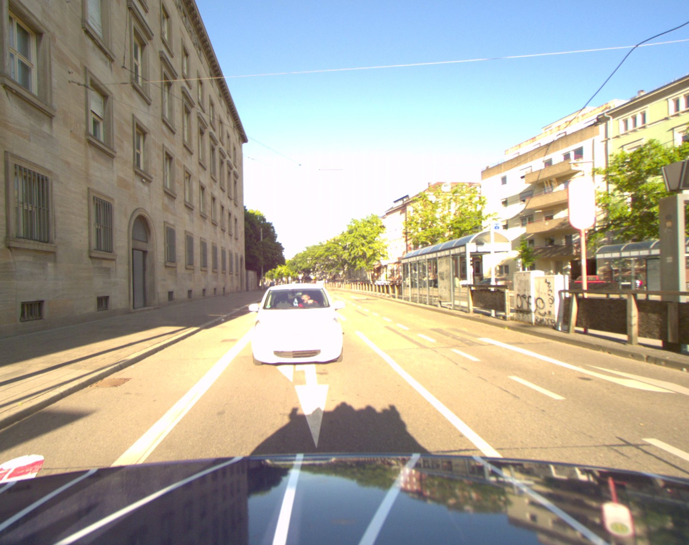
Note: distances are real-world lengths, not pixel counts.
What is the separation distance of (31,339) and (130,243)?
6.36 meters

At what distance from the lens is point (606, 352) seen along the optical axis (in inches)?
282

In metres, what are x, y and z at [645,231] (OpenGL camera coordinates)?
(20.65, 2.81, -26.98)

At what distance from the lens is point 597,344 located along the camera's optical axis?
7900 millimetres

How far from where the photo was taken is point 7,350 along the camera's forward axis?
22.6 ft

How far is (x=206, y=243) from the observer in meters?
25.4

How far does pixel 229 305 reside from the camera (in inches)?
814

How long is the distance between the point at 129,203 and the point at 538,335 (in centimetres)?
1550

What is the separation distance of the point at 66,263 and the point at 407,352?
10.5m

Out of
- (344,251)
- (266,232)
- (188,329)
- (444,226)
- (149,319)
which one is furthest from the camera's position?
(344,251)

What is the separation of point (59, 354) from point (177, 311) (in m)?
9.67

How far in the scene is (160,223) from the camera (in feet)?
55.8

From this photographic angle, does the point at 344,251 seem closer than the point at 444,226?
No

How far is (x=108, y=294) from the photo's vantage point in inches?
474

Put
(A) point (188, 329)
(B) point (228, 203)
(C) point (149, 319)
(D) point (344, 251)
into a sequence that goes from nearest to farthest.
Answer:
(A) point (188, 329)
(C) point (149, 319)
(B) point (228, 203)
(D) point (344, 251)

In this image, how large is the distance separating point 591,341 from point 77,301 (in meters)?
14.4

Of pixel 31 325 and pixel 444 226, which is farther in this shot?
pixel 444 226

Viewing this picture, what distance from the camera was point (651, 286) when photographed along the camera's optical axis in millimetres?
19509

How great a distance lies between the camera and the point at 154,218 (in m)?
16.3

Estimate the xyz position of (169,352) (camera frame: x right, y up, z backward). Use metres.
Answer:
(-4.37, -2.00, -8.01)

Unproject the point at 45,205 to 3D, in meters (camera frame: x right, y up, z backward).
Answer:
(-8.58, 1.95, -8.89)

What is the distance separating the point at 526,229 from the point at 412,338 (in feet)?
129

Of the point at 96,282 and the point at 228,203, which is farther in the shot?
the point at 228,203
